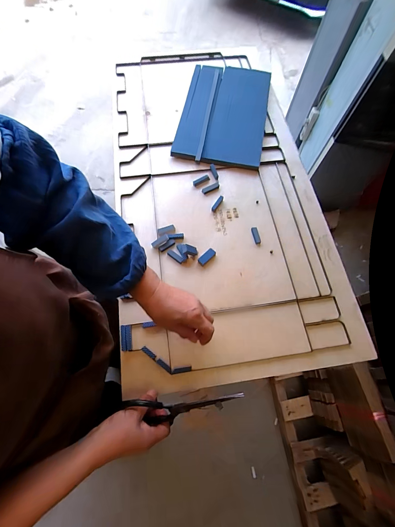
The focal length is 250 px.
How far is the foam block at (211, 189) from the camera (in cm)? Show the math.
Edges: (201, 192), (219, 184)
Physical size ≈ 4.6 cm
Size in the image = √((219 - 201)² + (192 - 184)²) = 20 px
Depth = focal length × physical size / size in the image = 250 × 4.6 / 20 = 57.5 cm
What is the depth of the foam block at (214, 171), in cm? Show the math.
Edges: (211, 163), (217, 180)
Physical size ≈ 4.4 cm
Size in the image = √((217 - 211)² + (180 - 163)²) = 18 px
Depth = focal length × physical size / size in the image = 250 × 4.4 / 18 = 61.1 cm
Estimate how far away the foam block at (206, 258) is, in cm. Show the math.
Edges: (198, 263), (214, 250)
Physical size ≈ 4.3 cm
Size in the image = √((214 - 198)² + (263 - 250)²) = 21 px
Depth = focal length × physical size / size in the image = 250 × 4.3 / 21 = 51.2 cm
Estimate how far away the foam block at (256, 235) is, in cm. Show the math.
Edges: (253, 227), (258, 245)
Physical size ≈ 4.1 cm
Size in the image = √((258 - 253)² + (245 - 227)²) = 19 px
Depth = focal length × physical size / size in the image = 250 × 4.1 / 19 = 53.9 cm
